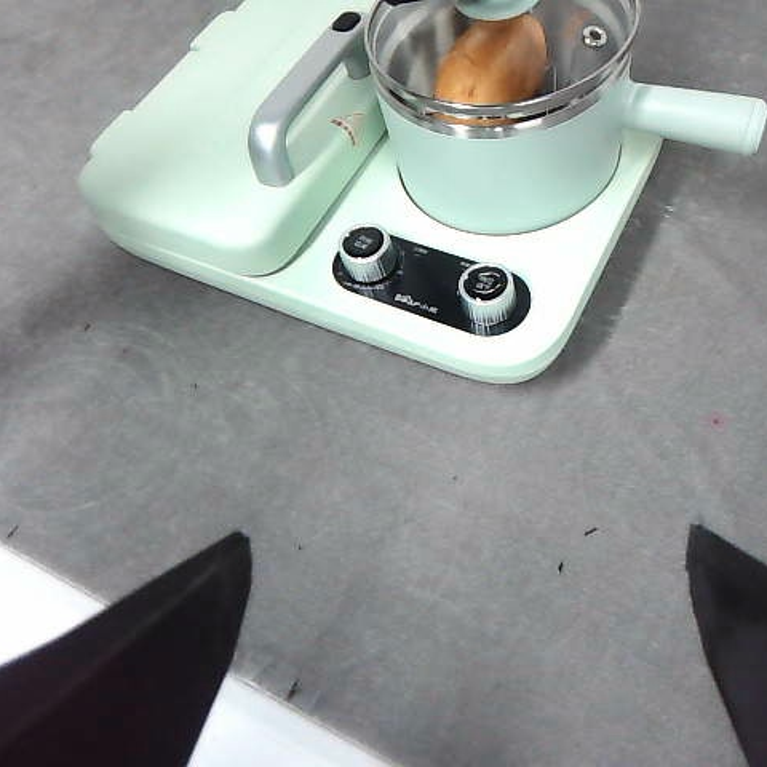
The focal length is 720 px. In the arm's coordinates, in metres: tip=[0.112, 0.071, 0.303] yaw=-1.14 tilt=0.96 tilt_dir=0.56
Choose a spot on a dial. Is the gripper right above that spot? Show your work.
Dial: pixel (484, 293)
Where the gripper would land: (565, 754)
Offset right in the image: about -0.027 m
Offset up in the image: about 0.233 m
Image right, in the arm's axes = (cos(yaw), sin(yaw)) = (cos(-1.14), sin(-1.14)) = (0.418, -0.909)
Image up, in the arm's axes = (-sin(yaw), cos(yaw)) = (0.909, 0.418)
Move = offset right * image right + offset up * image up = -0.027 * (0.418, -0.909) + 0.233 * (0.909, 0.418) = (0.201, 0.122) m
New position = tip + move = (0.112, 0.071) + (0.201, 0.122) = (0.313, 0.193) m
Distance to move = sqrt(0.201^2 + 0.122^2) = 0.235 m
Lined up (within 0.02 m)? 0.235 >= 0.02, so no
